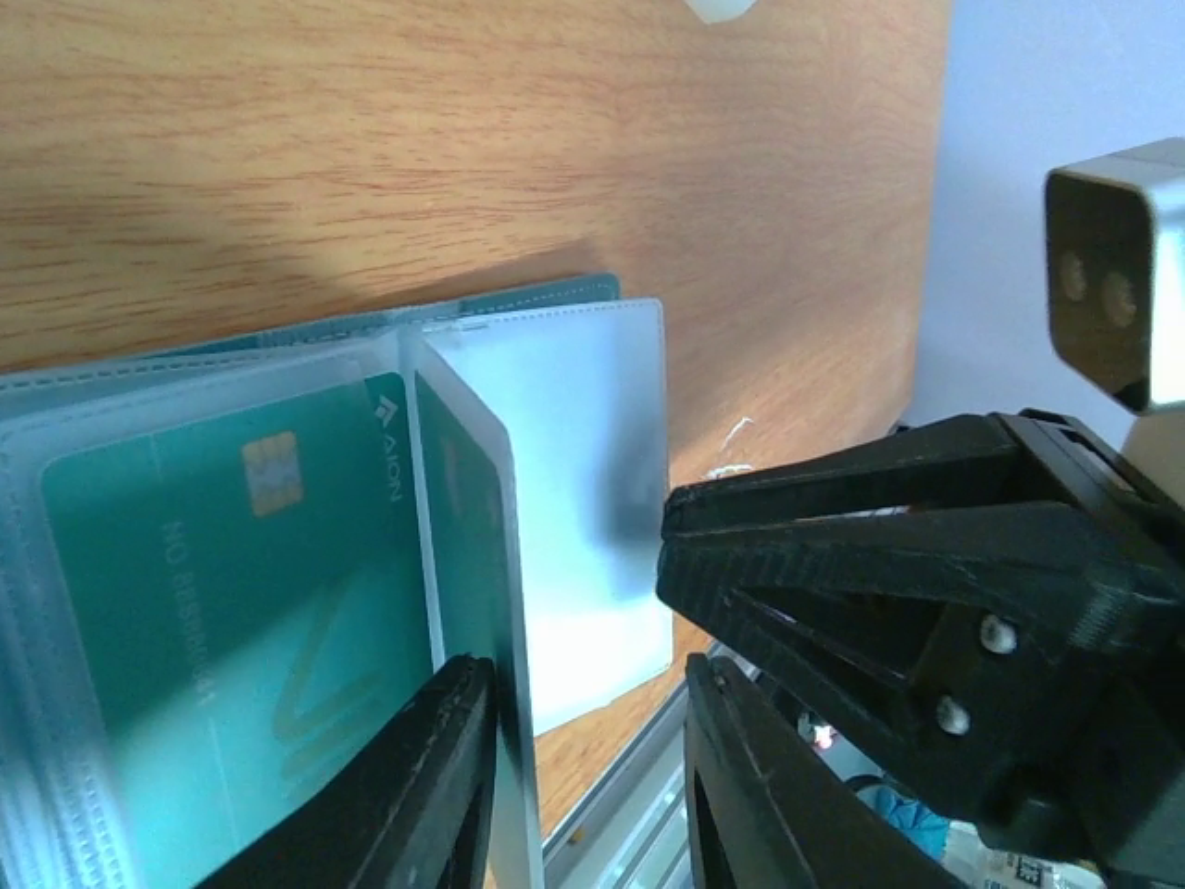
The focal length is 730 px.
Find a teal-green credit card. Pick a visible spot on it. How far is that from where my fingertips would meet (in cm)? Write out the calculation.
Where the fingertips would meet: pixel (591, 696), depth ≈ 9.5 cm
Teal-green credit card: pixel (241, 547), depth ≈ 9.8 cm
Ahead = object depth - fingertip depth = 9.8 - 9.5 = 0.3 cm
Right of the fingertips ≈ -4.8 cm
Down from the fingertips ≈ -1.9 cm
Straight-line distance = √(ahead² + right² + down²) = √(0.3² + (-4.8)² + (-1.9)²) = 5.2 cm
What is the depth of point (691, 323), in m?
0.232
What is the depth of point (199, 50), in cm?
9.7
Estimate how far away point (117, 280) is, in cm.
9.3
